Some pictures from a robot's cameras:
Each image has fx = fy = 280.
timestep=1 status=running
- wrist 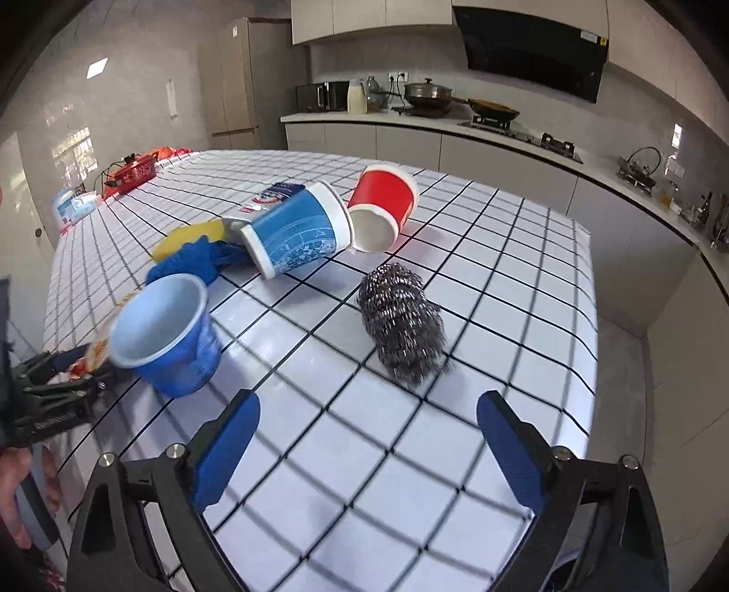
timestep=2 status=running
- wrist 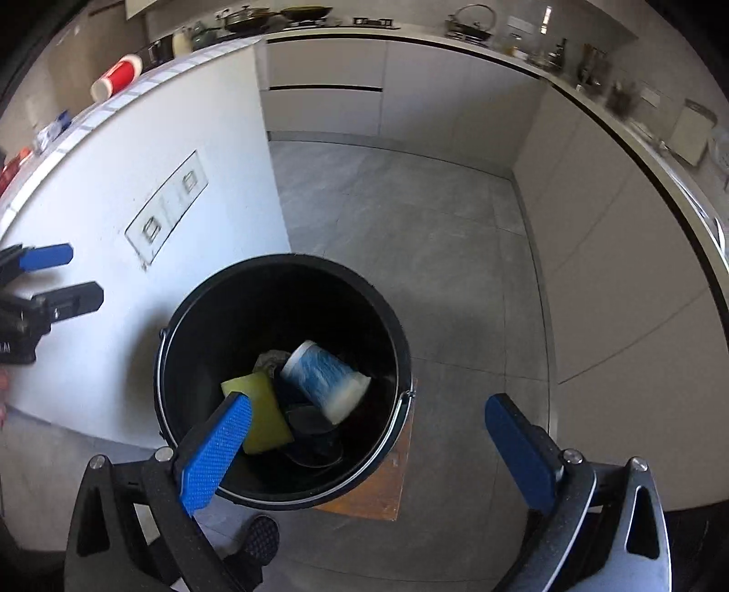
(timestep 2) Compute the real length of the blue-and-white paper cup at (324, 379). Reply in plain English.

Around 9.3 cm long.

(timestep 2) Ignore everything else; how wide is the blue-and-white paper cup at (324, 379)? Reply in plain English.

It's about 5.7 cm across.

